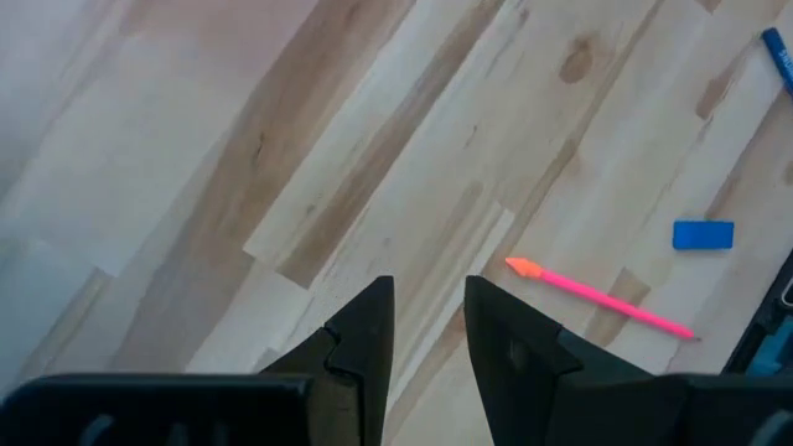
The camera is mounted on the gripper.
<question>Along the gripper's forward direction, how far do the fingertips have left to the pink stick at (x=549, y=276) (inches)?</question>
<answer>5.9 inches</answer>
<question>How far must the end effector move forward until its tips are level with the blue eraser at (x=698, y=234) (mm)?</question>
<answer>185 millimeters</answer>
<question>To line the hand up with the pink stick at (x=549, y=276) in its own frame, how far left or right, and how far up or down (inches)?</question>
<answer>3.6 inches right / 2.8 inches down</answer>
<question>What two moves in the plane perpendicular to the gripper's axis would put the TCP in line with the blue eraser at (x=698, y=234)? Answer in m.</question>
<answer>0.215 meters right / 0.053 meters down</answer>
